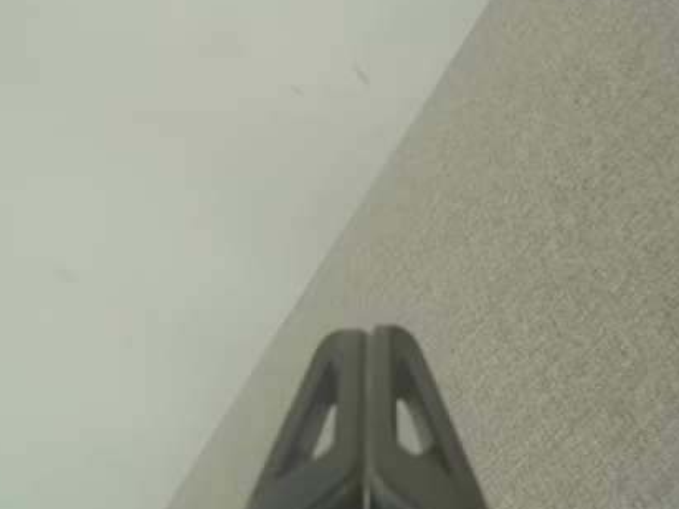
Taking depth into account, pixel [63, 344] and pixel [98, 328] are 3.5cm apart.
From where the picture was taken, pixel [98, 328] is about 70.3cm away.
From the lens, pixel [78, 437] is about 75.2cm away.
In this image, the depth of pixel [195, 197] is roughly 65.2cm.
